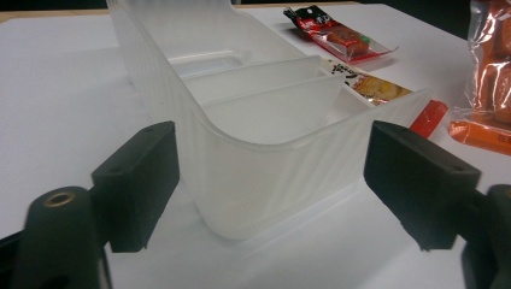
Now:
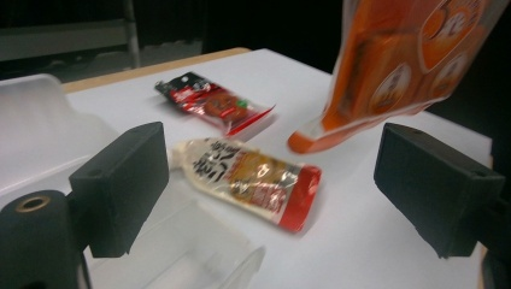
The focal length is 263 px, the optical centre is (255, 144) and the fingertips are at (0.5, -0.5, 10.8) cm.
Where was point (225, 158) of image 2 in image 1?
[348, 77]
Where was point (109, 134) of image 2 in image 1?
[259, 29]
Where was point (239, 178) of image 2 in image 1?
[362, 93]
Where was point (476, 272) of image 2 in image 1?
out of view
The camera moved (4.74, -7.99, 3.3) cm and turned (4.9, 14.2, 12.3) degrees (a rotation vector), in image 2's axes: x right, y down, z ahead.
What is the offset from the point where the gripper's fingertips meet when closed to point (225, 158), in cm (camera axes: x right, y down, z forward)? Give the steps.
Same point in image 1: (348, 77)
Lens distortion: small
Without the rotation = (348, 77) rotated by (-4.9, -14.2, -12.3) degrees = (266, 93)
Disparity in y = 93 - 158 = -65 px
Pixels from centre = 93 - 144 = -51 px
Depth = (focal length * move down - pixels from centre * move ahead) / disparity = (263 * (-7.99) - (-51) * 3.3) / (-65) = (-2101.37 - (-168.3)) / (-65) = -1933.07 / (-65) = 29.7 cm
Right of the camera = (x - centre x) * depth / focal length = (225 - 255) * 29.7 / 263 = -3.4 cm
Down from the camera = (y - centre y) * depth / focal length = (158 - 144) * 29.7 / 263 = 1.6 cm
From the fingertips = (right, down, depth) - fingertips = (-3.4, 1.6, 29.7) - (0.5, -0.5, 10.8) = (-3.9, 2.1, 18.9) cm
Would the fingertips close on that exact spot? no
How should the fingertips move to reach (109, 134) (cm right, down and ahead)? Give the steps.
Same point in image 1: (259, 29)
Lens distortion: small
Without the rotation = (259, 29) rotated by (-4.9, -14.2, -12.3) degrees = (171, 60)
Disparity in y = 60 - 134 = -74 px
Pixels from centre = 60 - 144 = -84 px
Depth = (focal length * move down - pixels from centre * move ahead) / disparity = (263 * (-7.99) - (-84) * 3.3) / (-74) = (-2101.37 - (-277.2)) / (-74) = -1824.17 / (-74) = 24.7 cm
Right of the camera: about -13.9 cm
Down from the camera: about -1.0 cm
From the fingertips = (right, down, depth) - fingertips = (-13.9, -1.0, 24.7) - (0.5, -0.5, 10.8) = (-14.4, -0.5, 13.9) cm
Would the fingertips close on that exact spot? no
